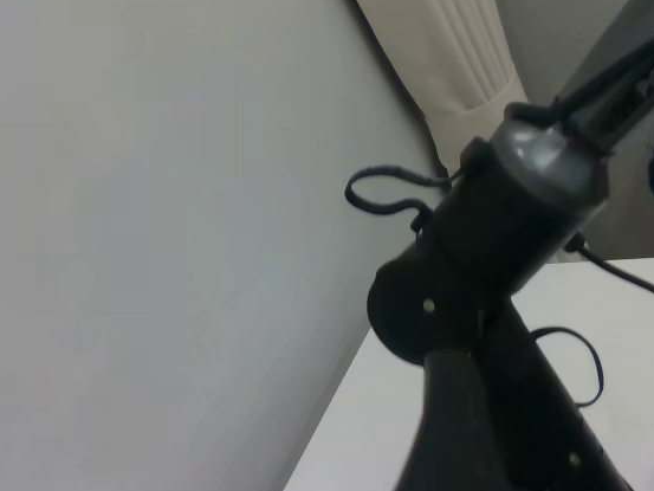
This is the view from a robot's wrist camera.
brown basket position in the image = brown basket not found
measured depth of point (302,489) = 29.6 inches
